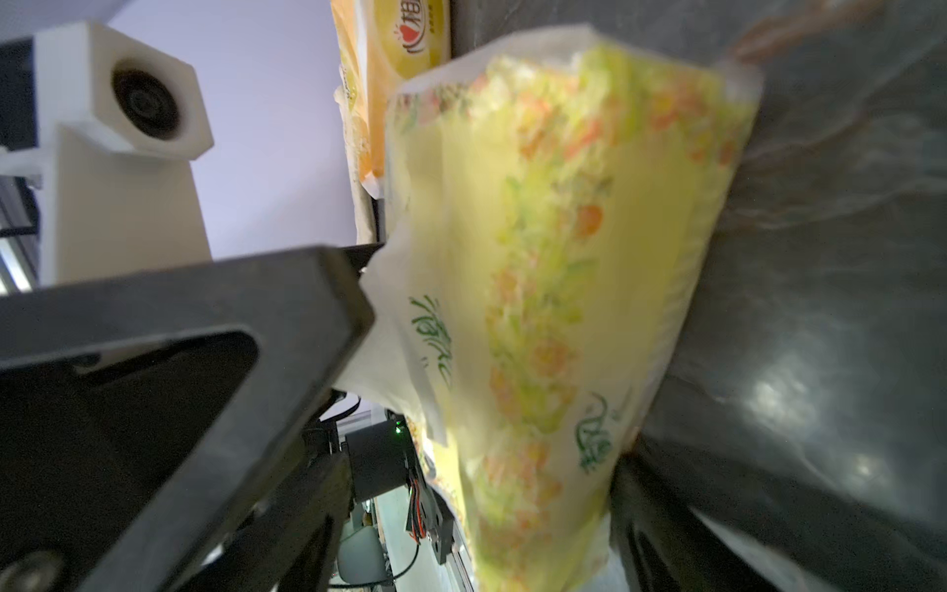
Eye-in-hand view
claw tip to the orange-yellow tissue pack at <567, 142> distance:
8.5 cm
